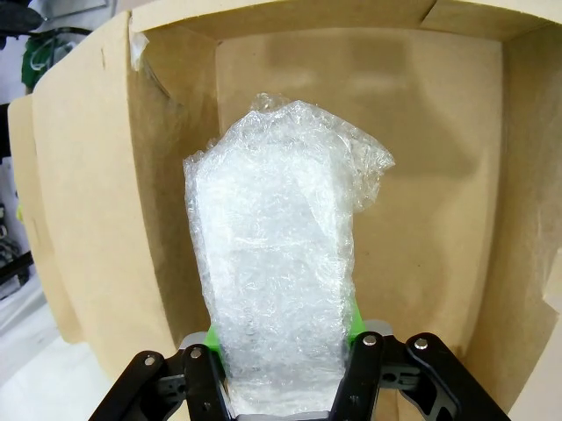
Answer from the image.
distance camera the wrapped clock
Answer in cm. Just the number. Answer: 10
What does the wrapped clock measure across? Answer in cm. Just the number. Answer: 5
